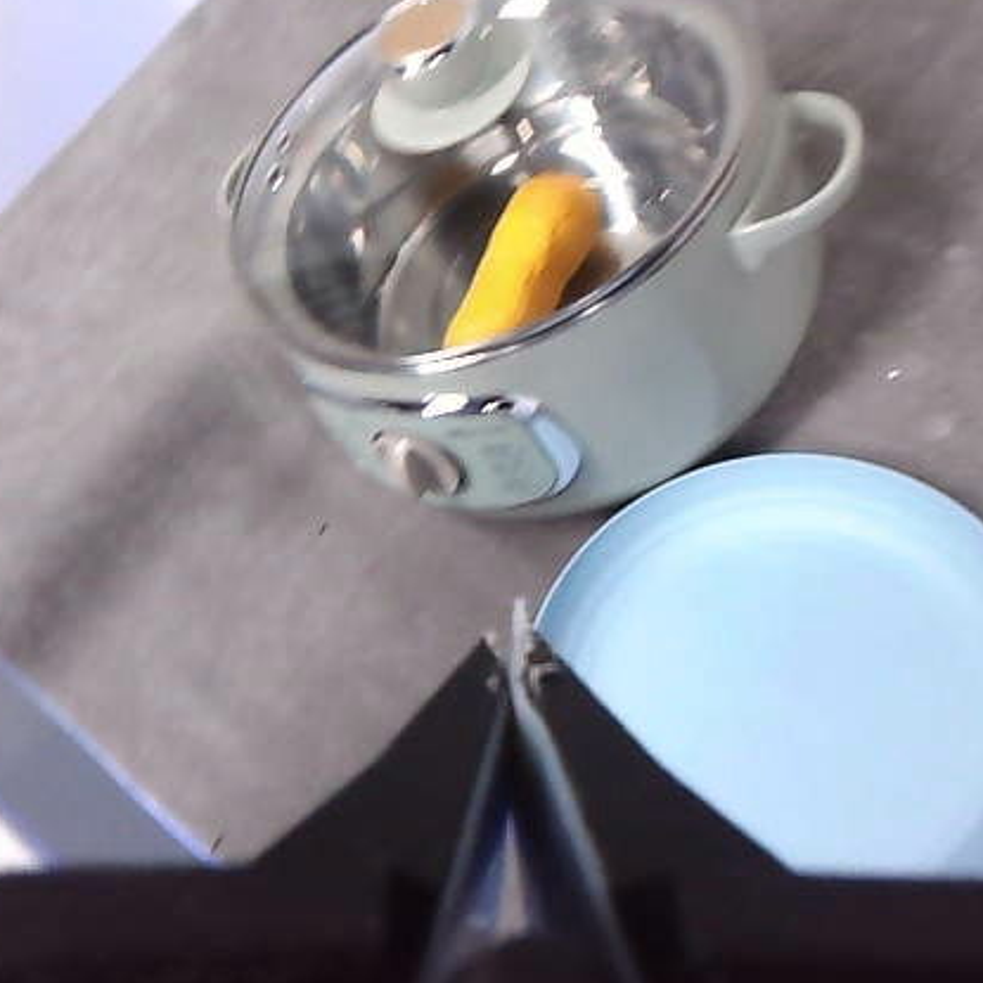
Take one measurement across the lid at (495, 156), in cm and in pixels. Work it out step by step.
True size ≈ 22.6 cm
Edge pixels: (268, 313), (719, 3)
Apparent size = √((719 - 268)² + (313 - 3)²) = 547 px
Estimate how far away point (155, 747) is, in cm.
52.0
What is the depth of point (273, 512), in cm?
57.4
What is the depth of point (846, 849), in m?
0.375
